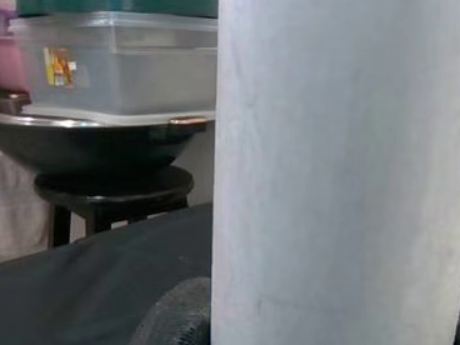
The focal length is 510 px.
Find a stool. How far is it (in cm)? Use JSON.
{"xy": [104, 201], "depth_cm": 71.7}
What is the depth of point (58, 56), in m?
0.714
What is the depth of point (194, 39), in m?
0.692
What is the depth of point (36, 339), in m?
0.328
